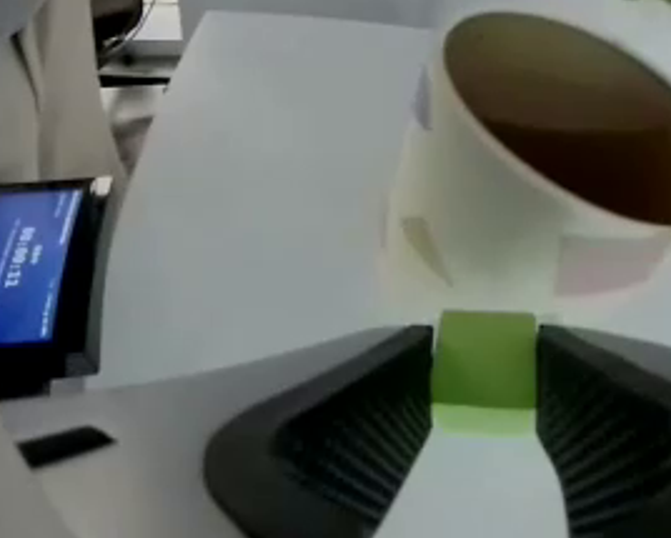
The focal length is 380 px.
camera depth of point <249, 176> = 34.1 centimetres
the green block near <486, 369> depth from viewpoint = 11.6 centimetres
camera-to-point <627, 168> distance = 20.9 centimetres
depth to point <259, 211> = 32.7 centimetres
